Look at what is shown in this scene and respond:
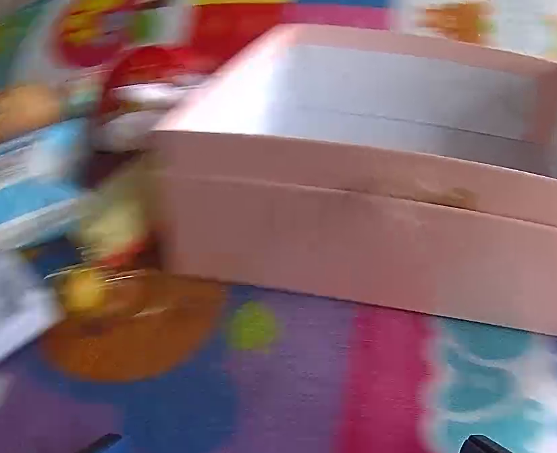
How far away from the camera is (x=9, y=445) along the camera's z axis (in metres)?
0.147

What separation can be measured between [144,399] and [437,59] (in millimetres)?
274

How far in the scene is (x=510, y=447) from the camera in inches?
5.57

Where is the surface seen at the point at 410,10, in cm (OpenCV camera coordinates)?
(11.9, -20.7, 43.3)

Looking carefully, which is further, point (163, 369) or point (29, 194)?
point (29, 194)

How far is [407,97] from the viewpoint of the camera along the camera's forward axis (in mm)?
333

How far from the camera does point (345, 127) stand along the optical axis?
1.115 feet

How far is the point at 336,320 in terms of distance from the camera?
191 mm

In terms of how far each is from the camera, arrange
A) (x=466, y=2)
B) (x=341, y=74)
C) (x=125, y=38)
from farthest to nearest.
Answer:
(x=125, y=38), (x=466, y=2), (x=341, y=74)

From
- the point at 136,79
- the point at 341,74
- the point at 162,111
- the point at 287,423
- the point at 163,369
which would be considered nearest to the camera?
the point at 287,423

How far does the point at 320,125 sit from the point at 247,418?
23.0 cm

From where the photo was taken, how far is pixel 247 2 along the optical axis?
0.462m

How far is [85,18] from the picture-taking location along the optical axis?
50.0 cm

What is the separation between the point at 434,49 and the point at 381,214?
0.642ft

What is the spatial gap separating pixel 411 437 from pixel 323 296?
70 mm

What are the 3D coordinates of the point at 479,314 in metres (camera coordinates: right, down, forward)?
(0.078, 0.032, 0.183)

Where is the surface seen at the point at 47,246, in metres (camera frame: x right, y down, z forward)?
(-0.118, 0.007, 0.239)

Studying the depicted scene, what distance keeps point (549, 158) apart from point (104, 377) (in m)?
0.302

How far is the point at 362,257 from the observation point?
18.1cm

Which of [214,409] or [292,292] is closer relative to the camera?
[214,409]

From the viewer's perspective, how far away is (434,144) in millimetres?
322

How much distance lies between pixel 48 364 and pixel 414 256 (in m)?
0.145

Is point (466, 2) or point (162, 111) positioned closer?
point (162, 111)
